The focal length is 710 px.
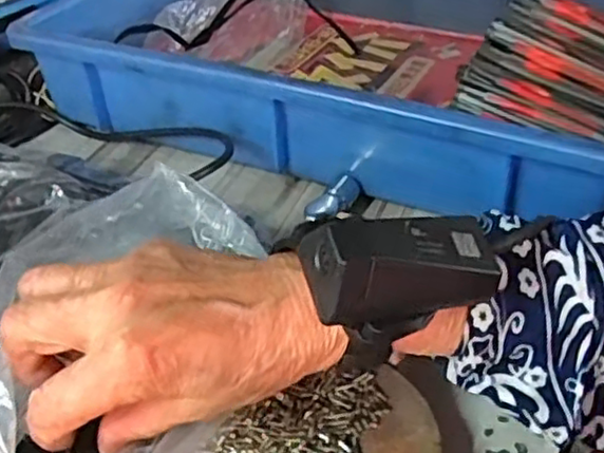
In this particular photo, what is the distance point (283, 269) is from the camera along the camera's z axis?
288mm

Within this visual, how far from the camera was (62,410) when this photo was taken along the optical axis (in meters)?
0.26

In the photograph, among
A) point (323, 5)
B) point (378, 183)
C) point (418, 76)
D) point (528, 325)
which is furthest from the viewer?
point (323, 5)

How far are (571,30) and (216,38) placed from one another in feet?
0.95

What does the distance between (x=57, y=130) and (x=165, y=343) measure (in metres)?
0.35

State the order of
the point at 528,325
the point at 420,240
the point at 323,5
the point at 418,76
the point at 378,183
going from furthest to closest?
1. the point at 323,5
2. the point at 418,76
3. the point at 378,183
4. the point at 528,325
5. the point at 420,240

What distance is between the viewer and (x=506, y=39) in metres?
0.52

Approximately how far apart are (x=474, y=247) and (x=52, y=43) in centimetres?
35.9

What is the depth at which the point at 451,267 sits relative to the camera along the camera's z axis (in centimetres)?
24.9

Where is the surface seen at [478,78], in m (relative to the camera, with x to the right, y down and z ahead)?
(0.124, -0.103, 0.503)

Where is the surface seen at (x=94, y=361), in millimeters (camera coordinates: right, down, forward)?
(-74, 49, 254)

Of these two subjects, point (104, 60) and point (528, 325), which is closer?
point (528, 325)

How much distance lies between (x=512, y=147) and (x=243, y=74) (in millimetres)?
167

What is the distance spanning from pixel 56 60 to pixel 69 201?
14.1 cm

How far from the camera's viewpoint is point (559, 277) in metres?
0.29

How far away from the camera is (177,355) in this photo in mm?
256

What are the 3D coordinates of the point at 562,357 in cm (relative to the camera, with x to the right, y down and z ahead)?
(10.8, 5.4, 29.3)

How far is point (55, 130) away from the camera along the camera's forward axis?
553 millimetres

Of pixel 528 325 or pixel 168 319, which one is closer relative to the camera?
pixel 168 319

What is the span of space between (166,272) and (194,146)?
0.809 ft

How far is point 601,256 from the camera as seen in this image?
0.971 feet

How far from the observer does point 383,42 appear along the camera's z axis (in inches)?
25.79

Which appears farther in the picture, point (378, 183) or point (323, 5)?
point (323, 5)
